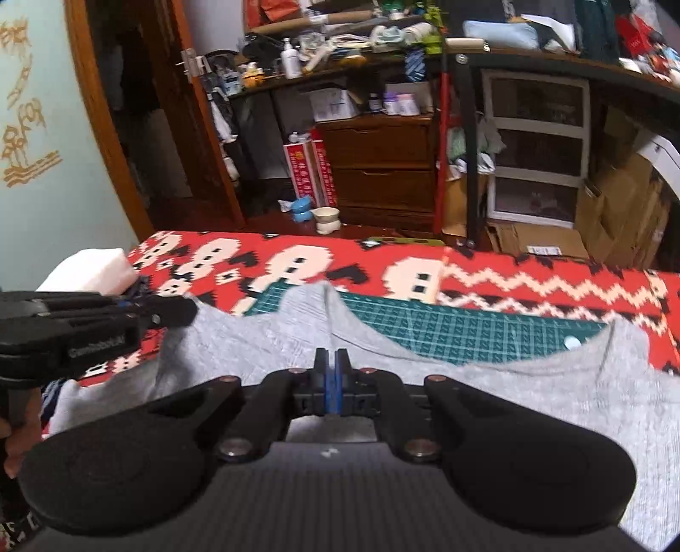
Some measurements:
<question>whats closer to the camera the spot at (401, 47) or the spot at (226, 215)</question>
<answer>the spot at (401, 47)</answer>
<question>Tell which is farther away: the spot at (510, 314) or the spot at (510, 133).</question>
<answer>the spot at (510, 133)</answer>
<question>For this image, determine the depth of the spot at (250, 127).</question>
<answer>73.8 inches</answer>
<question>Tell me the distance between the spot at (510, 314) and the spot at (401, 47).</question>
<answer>43.6 inches</answer>
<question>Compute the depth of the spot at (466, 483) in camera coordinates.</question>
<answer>1.6 inches</answer>
